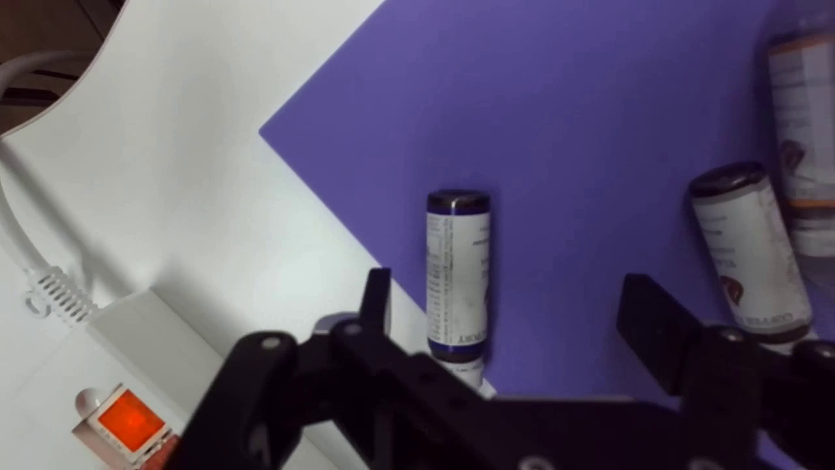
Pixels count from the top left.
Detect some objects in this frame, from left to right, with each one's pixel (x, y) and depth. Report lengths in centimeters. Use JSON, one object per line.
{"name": "white power strip", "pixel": [128, 380], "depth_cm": 18.0}
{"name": "purple sheet", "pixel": [586, 125], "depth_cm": 18.3}
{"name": "small brown bottle", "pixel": [736, 207], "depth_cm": 16.3}
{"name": "clear bottle", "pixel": [802, 56], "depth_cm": 15.3}

